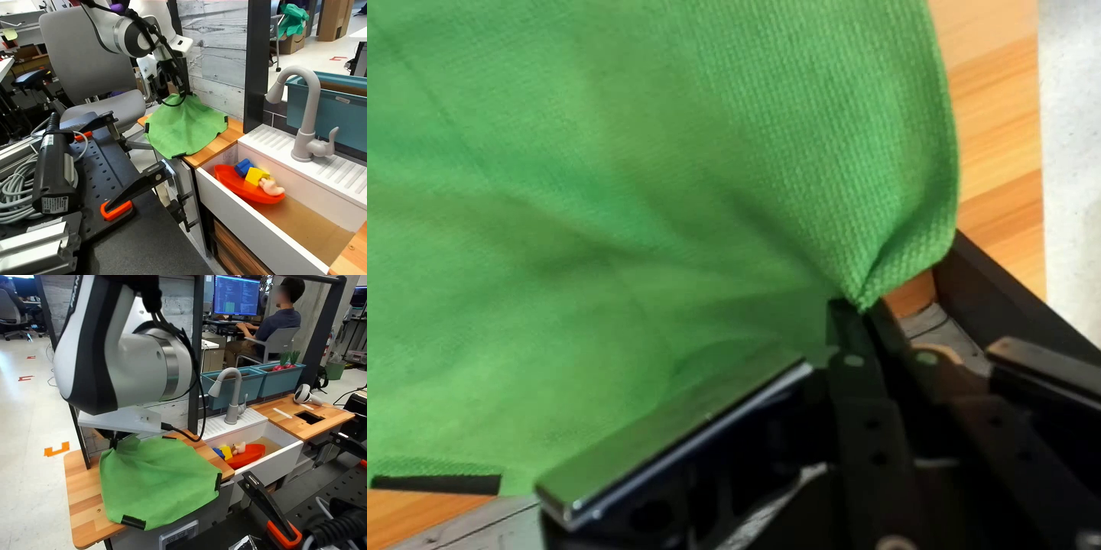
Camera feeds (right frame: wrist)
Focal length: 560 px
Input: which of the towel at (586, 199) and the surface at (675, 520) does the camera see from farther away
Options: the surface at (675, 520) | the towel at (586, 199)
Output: the towel at (586, 199)
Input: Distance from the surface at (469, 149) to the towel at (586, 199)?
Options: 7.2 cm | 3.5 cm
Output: 3.5 cm
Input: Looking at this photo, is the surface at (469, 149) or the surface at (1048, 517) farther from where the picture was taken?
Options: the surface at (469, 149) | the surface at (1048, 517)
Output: the surface at (469, 149)
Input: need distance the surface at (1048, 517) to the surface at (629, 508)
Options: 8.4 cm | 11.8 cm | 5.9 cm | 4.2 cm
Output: 5.9 cm
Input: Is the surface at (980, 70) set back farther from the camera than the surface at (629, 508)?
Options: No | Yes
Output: Yes
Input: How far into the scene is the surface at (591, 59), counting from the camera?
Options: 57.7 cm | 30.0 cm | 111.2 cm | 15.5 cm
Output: 15.5 cm
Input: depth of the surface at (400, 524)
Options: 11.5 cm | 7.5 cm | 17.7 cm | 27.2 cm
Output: 27.2 cm
